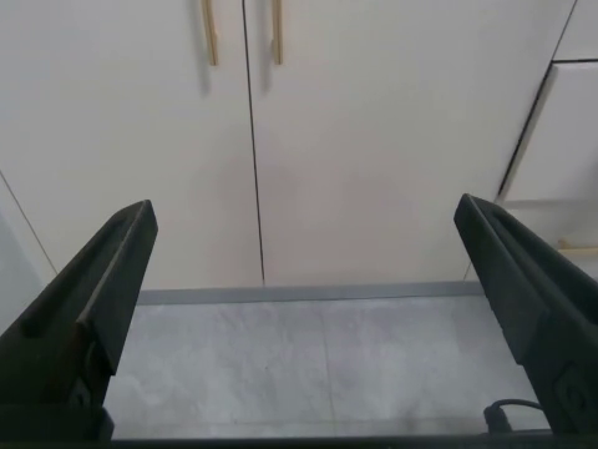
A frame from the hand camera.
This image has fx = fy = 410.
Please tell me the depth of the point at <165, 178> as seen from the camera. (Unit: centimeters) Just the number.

65.1

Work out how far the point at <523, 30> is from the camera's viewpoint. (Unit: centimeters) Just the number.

54.4

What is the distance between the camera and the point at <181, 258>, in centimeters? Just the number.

77.9

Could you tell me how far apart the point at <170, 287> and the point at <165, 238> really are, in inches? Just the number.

5.5

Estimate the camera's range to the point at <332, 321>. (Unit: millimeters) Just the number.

930

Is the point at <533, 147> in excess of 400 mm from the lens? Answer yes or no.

yes

